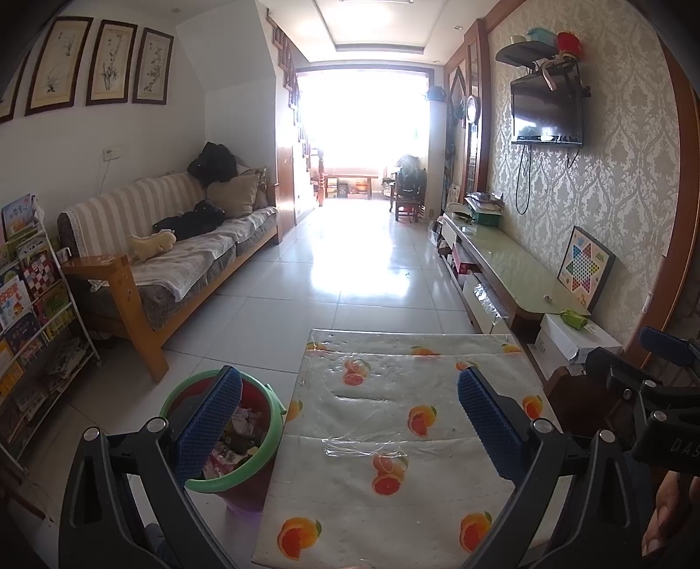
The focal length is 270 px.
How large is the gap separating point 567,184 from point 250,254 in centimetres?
212.8

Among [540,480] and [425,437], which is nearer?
[540,480]

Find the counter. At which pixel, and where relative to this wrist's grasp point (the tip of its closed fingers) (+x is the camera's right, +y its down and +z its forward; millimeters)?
[394, 495], offset (65, 258, 179)

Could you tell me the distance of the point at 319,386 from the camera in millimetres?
505

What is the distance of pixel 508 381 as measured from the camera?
496 millimetres

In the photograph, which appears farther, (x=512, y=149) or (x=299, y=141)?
(x=299, y=141)

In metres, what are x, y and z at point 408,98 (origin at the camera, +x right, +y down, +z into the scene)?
(0.903, -3.010, 3.267)

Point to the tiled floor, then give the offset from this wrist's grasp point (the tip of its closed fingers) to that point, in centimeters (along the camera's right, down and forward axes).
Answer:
(363, 280), offset (9.8, -13.3, 178.1)

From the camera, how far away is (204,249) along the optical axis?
4.388ft

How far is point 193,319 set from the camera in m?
1.417

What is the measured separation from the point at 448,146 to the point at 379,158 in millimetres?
1649

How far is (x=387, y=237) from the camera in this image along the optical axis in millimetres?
2799

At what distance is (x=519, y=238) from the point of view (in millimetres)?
1524

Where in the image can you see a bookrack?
[31, 307]

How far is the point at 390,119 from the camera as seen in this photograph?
353.5cm

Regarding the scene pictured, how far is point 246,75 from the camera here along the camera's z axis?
5.990 ft

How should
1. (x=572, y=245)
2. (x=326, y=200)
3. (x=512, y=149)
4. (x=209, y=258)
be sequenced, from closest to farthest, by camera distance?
(x=572, y=245) → (x=209, y=258) → (x=512, y=149) → (x=326, y=200)

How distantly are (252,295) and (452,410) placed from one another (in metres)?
1.508

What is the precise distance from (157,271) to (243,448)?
43.22 inches

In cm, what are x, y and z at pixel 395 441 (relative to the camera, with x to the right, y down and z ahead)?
(7.5, 24.4, 39.7)
